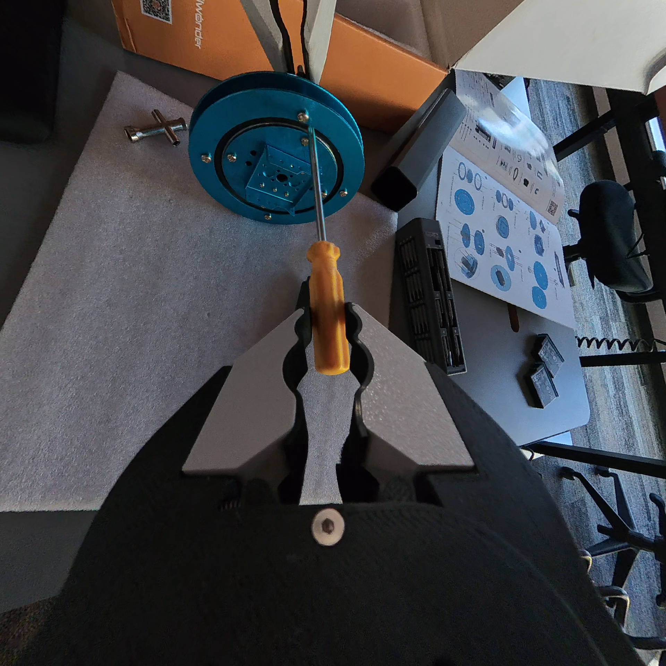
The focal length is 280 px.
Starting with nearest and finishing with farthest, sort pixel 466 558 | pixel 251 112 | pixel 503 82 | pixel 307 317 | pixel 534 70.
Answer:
pixel 466 558, pixel 307 317, pixel 251 112, pixel 534 70, pixel 503 82

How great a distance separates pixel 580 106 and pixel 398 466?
381.8 cm

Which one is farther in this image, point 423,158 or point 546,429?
point 546,429

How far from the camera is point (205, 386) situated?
8.6 cm

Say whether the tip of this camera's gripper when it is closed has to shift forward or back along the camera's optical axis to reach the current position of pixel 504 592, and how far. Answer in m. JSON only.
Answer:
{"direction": "back", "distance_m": 0.111}

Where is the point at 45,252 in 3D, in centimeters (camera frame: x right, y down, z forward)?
(-18.9, -5.3, 18.4)

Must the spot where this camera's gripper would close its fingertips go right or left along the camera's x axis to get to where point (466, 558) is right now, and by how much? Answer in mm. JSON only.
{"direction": "right", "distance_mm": 24}

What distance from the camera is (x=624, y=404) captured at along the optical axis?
6.562 ft

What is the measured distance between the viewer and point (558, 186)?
1.673 feet

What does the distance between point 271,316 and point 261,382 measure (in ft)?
0.53

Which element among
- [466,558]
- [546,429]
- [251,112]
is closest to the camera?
[466,558]

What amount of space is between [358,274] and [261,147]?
0.481 feet

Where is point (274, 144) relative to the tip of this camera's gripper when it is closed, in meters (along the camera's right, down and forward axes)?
(-0.036, -0.107, 0.026)

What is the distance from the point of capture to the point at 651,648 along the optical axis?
0.31 m

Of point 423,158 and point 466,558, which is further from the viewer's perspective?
point 423,158

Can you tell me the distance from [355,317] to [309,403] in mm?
146

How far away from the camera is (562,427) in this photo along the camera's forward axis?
1.382ft

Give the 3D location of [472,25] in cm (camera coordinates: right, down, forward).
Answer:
(13.5, -29.5, 26.9)

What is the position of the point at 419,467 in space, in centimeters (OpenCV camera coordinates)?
(2.0, 3.1, 6.4)

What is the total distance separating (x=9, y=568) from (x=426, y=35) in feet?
1.76

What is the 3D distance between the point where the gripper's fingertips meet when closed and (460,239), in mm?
310

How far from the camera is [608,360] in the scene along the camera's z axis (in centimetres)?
121.1

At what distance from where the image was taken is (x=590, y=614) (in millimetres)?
43

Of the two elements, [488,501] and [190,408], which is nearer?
[488,501]

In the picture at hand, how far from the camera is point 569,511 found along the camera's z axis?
4.956 feet

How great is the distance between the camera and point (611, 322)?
6.935 feet

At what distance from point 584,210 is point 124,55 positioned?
1.75 m
